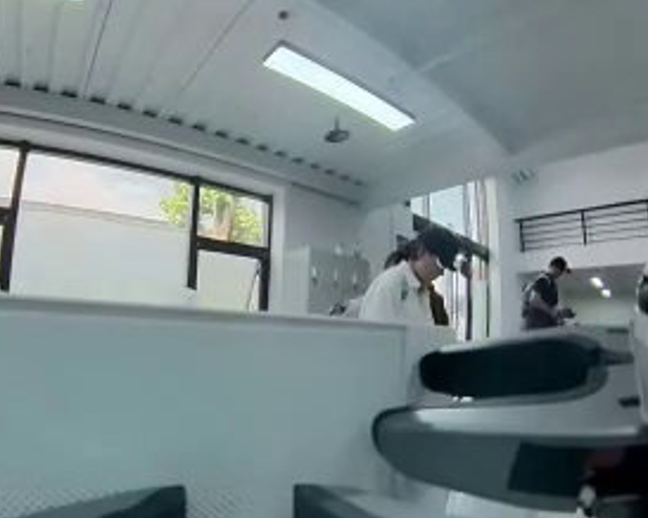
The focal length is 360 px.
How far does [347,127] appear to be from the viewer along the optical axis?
3.350 metres

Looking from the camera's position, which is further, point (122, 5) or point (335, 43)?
point (335, 43)

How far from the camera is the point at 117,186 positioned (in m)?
2.912

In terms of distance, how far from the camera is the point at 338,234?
4.382 meters

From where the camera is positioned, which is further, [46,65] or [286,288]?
[286,288]

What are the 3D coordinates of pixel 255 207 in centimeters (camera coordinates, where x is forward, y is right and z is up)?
(391.8, -74.1, 57.5)

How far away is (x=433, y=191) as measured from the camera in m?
4.074

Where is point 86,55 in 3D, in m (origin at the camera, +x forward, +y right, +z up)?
(2.031, -1.556, 1.502)

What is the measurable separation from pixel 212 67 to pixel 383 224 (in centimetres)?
315.9

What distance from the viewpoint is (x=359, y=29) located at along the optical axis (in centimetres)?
192.2

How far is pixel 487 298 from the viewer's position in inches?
267.82

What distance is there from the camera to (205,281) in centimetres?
340.7

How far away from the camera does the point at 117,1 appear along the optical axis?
1.681 metres

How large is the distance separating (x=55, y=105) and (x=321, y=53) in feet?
6.841

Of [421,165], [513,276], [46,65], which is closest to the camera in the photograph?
[46,65]

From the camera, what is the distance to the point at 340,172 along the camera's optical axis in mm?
4311

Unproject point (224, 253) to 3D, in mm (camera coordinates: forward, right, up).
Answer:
(3576, -1008, 76)

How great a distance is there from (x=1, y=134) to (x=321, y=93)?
265.6 cm

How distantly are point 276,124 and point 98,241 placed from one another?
1.924 meters

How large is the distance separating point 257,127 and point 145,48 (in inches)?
51.04

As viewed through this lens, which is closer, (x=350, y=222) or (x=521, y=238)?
(x=350, y=222)

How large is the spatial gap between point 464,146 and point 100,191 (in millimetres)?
3513

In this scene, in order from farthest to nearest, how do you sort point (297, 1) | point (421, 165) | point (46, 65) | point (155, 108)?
point (421, 165)
point (155, 108)
point (46, 65)
point (297, 1)
